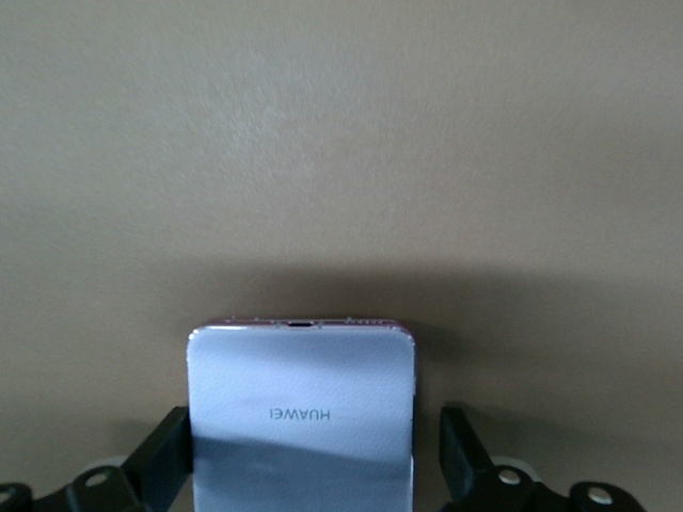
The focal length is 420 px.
From the lens, the spot at pixel (25, 249) is about 14.5 centimetres away.
The spot at pixel (250, 96) sits 13.9 centimetres from the camera.
The phone @ (300, 416) has a depth from the camera of 13.4 centimetres.
The real-world distance between the phone @ (300, 416) and the spot at pixel (250, 96) is approximately 10.8 centimetres.
As far as I can tell, the spot at pixel (660, 226) is 14.2 centimetres from the camera.
The z-distance from the camera to the spot at pixel (404, 158) is 14.0 centimetres.
Seen from the camera, the spot at pixel (606, 98) lies at a depth of 13.7 centimetres.
The estimated depth of the spot at pixel (169, 417) from the camera is 13.9 centimetres.
